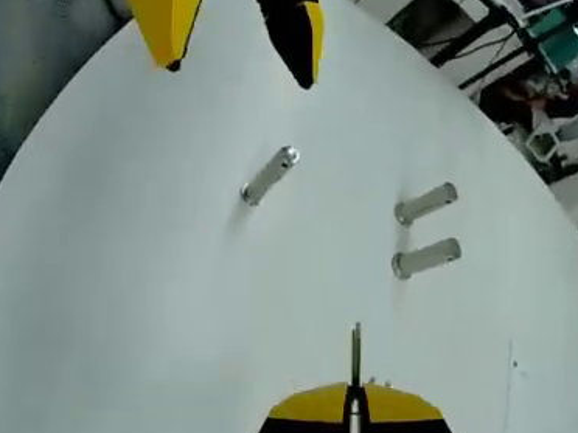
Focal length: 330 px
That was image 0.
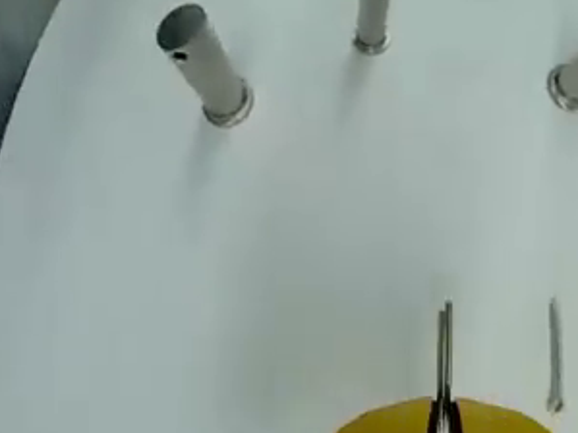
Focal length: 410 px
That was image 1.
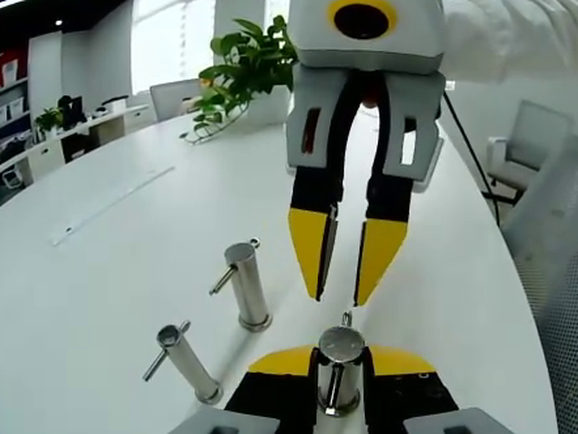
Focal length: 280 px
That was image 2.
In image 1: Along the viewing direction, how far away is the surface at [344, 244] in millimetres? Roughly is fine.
173 mm
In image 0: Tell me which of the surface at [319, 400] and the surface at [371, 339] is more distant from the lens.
the surface at [371, 339]
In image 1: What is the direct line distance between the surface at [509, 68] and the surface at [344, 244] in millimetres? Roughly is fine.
119 mm
